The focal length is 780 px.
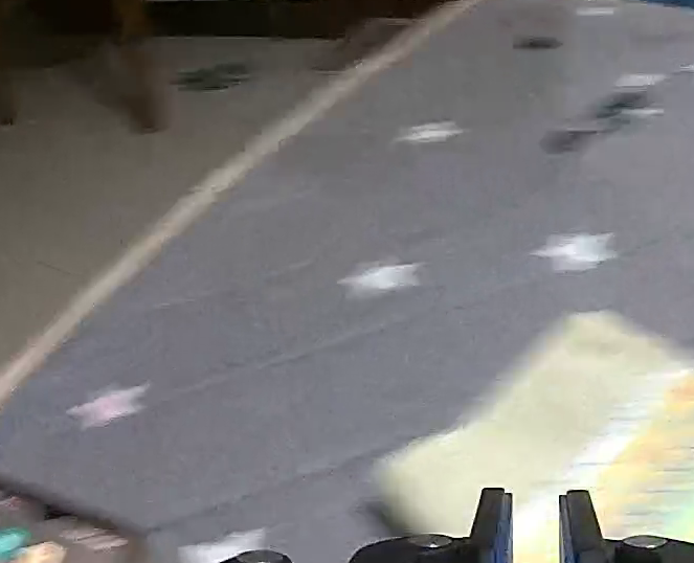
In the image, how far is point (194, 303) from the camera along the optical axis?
0.994 feet

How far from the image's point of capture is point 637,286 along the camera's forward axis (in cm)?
27.1

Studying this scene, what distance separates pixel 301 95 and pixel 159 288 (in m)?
1.960

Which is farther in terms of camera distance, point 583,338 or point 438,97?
point 438,97

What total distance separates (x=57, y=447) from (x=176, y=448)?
0.151ft

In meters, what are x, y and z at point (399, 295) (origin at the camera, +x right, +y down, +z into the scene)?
(0.019, 0.005, 0.288)

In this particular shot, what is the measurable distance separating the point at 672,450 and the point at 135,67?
2094mm

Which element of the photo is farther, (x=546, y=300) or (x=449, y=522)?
(x=546, y=300)

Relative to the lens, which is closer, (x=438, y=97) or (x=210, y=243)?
(x=210, y=243)

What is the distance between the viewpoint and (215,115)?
2.163 m

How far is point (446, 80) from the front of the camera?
0.450 m

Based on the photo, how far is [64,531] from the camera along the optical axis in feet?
0.692

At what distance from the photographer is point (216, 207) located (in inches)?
14.26

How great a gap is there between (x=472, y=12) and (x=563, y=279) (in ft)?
1.115

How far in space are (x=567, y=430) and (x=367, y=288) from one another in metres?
0.106

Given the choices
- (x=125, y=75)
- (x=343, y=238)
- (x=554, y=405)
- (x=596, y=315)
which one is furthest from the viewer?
(x=125, y=75)

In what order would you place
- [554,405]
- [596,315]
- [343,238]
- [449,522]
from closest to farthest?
[449,522] → [554,405] → [596,315] → [343,238]

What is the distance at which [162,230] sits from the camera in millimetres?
352

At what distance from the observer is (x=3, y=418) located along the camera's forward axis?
10.48 inches

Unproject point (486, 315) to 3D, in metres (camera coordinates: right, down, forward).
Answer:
(0.049, 0.012, 0.272)

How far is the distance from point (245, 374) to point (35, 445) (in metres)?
0.080

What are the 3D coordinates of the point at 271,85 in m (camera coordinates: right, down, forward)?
(-0.241, -0.581, 2.288)

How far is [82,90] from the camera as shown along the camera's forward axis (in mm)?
2551
